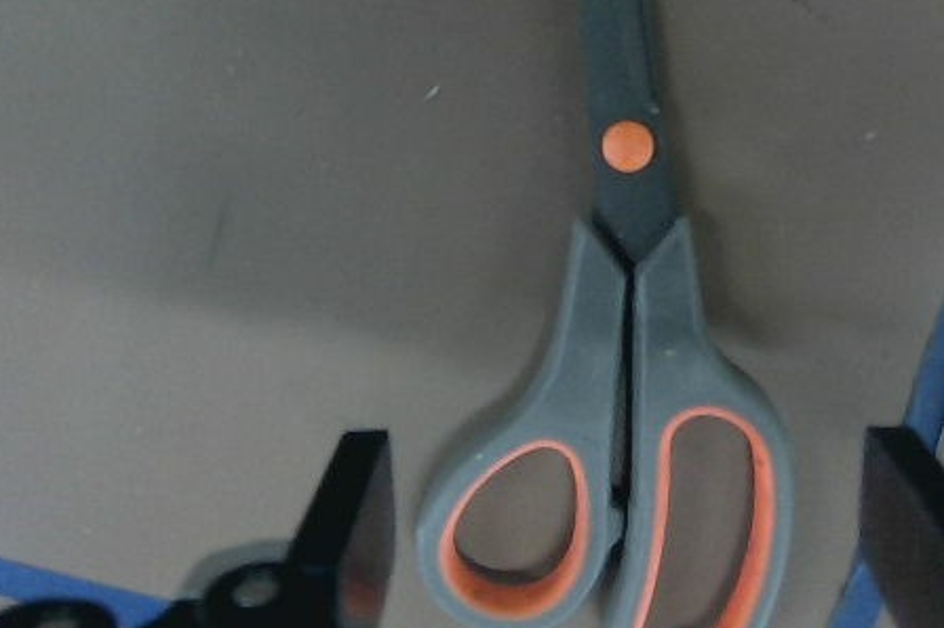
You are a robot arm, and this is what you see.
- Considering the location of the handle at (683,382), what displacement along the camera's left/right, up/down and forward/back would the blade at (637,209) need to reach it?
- Right: 1.0 cm, down: 3.5 cm and forward: 0.1 cm
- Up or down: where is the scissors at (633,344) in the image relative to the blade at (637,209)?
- Down
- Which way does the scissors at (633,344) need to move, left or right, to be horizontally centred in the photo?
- Left
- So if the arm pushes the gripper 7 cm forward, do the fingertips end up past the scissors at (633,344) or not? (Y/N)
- Y
